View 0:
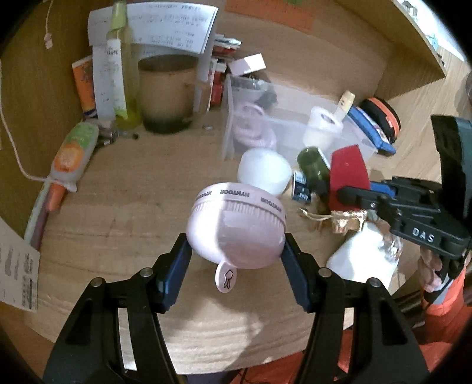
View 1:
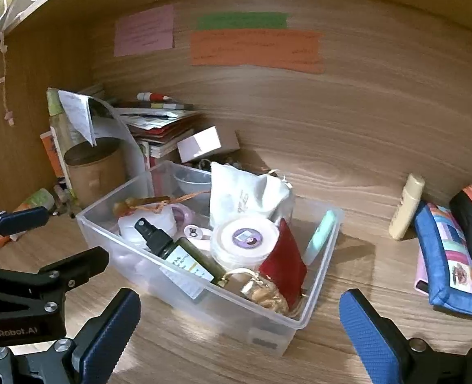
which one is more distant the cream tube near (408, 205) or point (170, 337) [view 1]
The cream tube near (408, 205)
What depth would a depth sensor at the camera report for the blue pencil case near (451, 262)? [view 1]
199 mm
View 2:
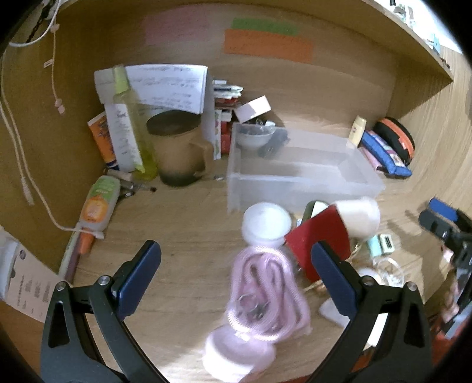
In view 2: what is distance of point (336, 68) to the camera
328 mm
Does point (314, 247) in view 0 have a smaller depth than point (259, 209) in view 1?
Yep
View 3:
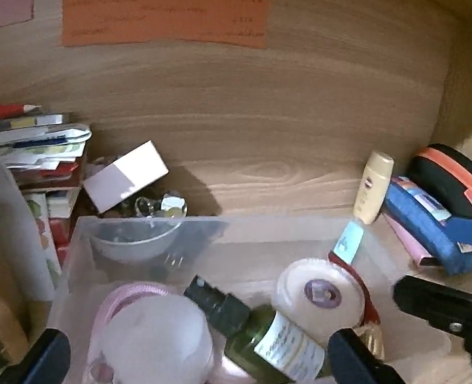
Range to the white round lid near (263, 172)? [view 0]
203 mm
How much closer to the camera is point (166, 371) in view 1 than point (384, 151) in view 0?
256 mm
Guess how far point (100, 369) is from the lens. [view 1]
58 mm
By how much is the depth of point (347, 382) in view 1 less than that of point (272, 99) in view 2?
235 mm
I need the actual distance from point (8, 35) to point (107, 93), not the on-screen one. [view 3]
125 mm
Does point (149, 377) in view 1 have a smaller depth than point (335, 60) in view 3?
Yep
